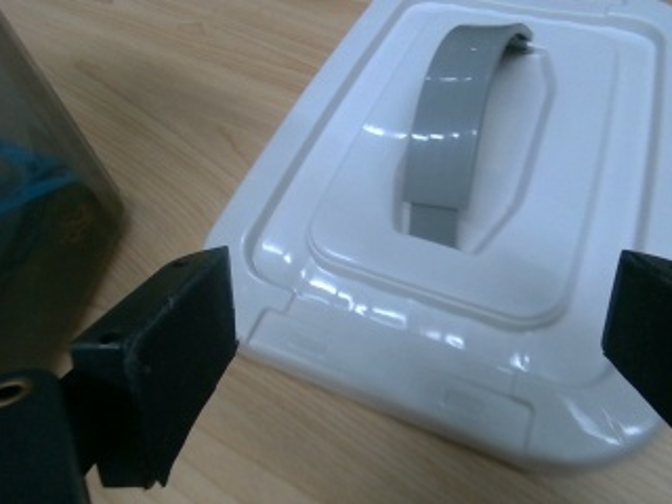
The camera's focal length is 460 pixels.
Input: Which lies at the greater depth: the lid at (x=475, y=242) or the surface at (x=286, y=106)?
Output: The surface at (x=286, y=106)
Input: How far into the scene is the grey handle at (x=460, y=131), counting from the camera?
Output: About 0.153m
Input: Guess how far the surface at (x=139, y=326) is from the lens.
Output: About 0.064m
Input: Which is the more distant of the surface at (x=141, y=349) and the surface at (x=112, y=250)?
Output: The surface at (x=112, y=250)
